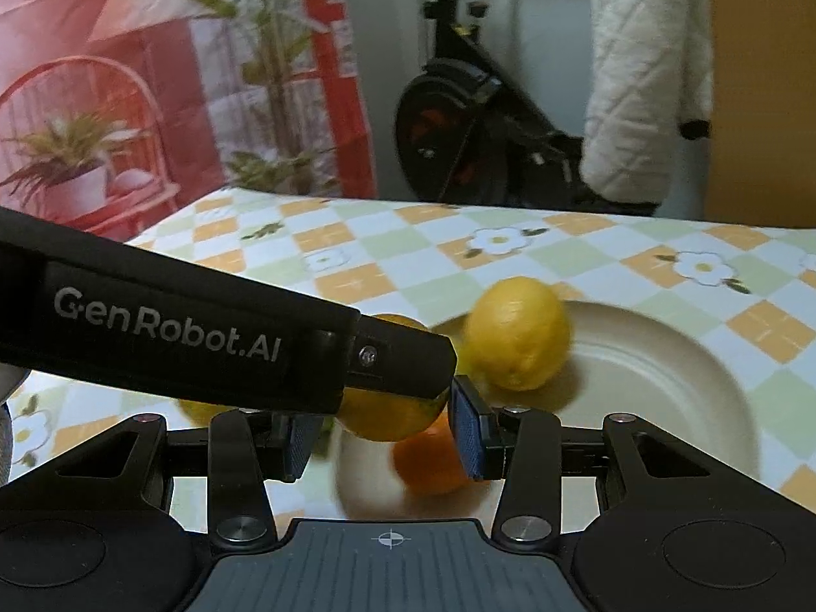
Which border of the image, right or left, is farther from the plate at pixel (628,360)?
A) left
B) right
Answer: A)
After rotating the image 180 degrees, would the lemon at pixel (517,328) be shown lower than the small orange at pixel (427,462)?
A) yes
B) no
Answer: A)
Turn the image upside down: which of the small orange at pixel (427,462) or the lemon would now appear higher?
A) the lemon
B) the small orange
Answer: B)
